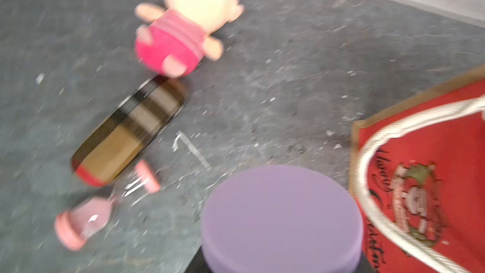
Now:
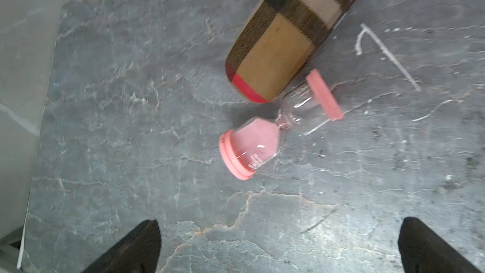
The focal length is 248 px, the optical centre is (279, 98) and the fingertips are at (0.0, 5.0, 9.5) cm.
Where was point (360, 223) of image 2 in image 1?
[170, 267]
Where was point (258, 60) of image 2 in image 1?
[99, 156]
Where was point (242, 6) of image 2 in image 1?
[93, 119]
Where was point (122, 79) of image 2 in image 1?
out of view
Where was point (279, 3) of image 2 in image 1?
[119, 119]
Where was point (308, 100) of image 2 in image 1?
[135, 182]
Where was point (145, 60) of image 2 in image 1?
out of view
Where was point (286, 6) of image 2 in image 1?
[124, 122]
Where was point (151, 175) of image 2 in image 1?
out of view
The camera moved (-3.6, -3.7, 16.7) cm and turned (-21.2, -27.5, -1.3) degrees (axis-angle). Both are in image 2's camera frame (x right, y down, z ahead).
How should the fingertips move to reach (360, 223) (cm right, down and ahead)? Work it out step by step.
In image 1: (170, 267)
Lens distortion: small, but non-square pixels can throw off triangulation
Depth by eye: about 21.2 cm
Right of the camera: about 7.0 cm
Down from the camera: about 10.0 cm
Offset = (right, down, depth) - fingertips = (7.0, 10.0, 21.2) - (0.0, 5.0, 9.5) = (7.0, 5.0, 11.7) cm
Between the fingers? no
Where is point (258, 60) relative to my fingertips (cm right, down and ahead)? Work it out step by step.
In image 1: (99, 156)
Lens distortion: small, but non-square pixels can throw off triangulation
Depth by eye: about 20.1 cm
Right of the camera: about -1.7 cm
Down from the camera: about -2.9 cm
Offset = (right, down, depth) - fingertips = (-1.7, -2.9, 20.1) - (0.0, 5.0, 9.5) = (-1.7, -7.9, 10.6) cm
Between the fingers? no
